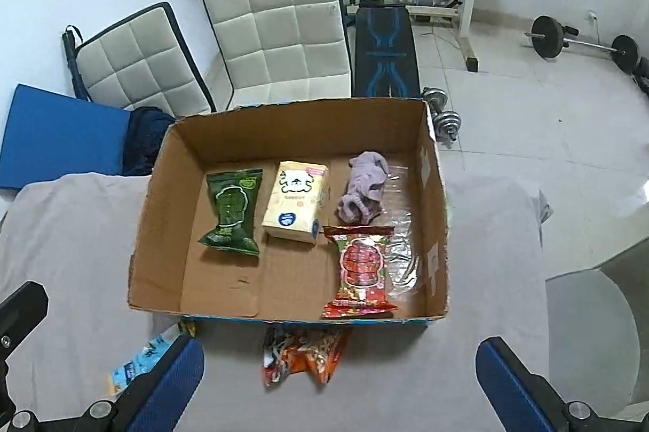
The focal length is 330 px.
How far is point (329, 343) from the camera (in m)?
0.346
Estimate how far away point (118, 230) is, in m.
0.454
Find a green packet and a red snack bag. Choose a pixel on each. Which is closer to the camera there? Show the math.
Green packet: pixel (232, 192), depth ≈ 40.0 cm
Red snack bag: pixel (360, 295), depth ≈ 34.6 cm
Comparison: 34.6 < 40.0
Closer: red snack bag
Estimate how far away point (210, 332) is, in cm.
38.2
